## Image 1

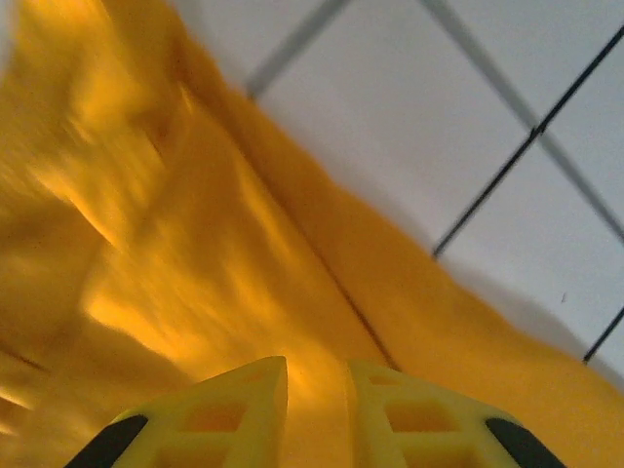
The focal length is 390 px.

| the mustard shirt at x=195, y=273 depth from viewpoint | 139 mm. |
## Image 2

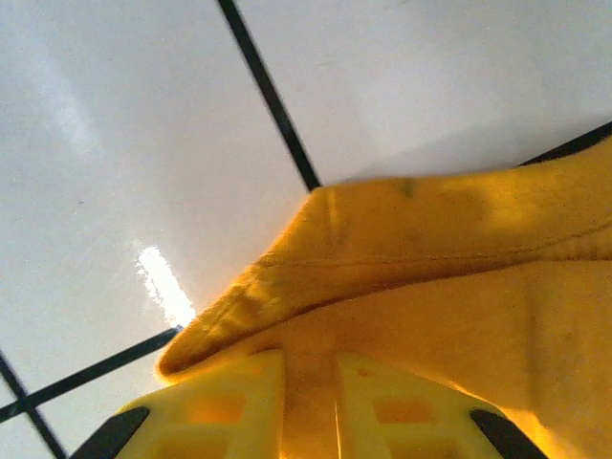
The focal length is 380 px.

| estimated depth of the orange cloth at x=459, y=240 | 93 mm. |
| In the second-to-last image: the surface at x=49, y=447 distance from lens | 132 mm. |
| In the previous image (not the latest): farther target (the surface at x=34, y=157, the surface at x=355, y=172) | The surface at x=355, y=172. |
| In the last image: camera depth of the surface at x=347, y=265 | 93 mm. |
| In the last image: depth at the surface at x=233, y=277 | 101 mm. |
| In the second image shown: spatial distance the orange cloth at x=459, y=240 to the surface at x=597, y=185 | 37 mm. |
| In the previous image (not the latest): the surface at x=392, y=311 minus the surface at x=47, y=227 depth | 31 mm. |
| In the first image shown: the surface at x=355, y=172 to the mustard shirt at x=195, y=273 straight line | 72 mm. |
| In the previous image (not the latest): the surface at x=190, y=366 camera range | 141 mm. |
